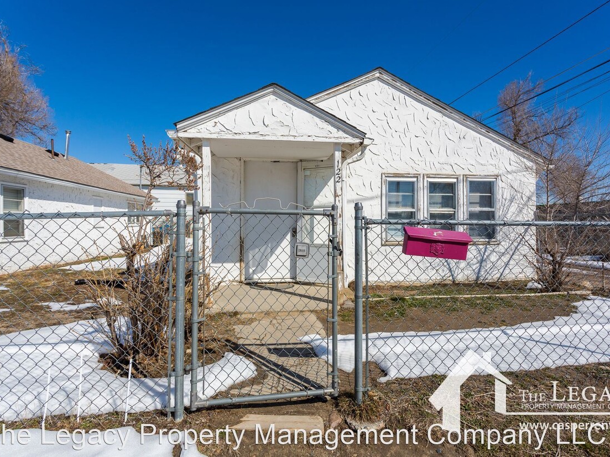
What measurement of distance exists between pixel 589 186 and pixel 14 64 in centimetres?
2635

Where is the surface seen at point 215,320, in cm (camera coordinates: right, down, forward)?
(-122, 127, 438)

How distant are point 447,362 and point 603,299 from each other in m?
4.43

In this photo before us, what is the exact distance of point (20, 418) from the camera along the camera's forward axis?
2278 mm

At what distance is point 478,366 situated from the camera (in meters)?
2.99

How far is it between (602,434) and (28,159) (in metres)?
15.0

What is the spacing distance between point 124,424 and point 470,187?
769 centimetres

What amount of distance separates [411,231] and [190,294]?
2340 millimetres

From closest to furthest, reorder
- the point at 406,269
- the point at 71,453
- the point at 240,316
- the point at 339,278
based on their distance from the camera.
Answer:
the point at 71,453 < the point at 240,316 < the point at 339,278 < the point at 406,269

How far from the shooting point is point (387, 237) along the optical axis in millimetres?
6890

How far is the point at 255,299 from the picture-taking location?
5.26 m

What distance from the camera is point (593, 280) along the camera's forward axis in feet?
23.9

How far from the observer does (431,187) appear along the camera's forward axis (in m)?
7.21

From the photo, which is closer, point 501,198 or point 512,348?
point 512,348

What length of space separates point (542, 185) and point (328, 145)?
7.22 meters

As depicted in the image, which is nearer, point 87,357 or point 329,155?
point 87,357

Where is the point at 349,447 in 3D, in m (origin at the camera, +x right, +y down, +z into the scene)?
(0.29, 1.42, 2.03)

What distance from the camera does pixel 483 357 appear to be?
319 centimetres

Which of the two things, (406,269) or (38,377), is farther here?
(406,269)

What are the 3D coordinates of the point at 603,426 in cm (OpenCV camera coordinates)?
(213, 141, 215)

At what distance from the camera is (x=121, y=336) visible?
310 centimetres

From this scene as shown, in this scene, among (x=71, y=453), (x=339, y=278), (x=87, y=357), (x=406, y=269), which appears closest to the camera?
(x=71, y=453)

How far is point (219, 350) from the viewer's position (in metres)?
3.40
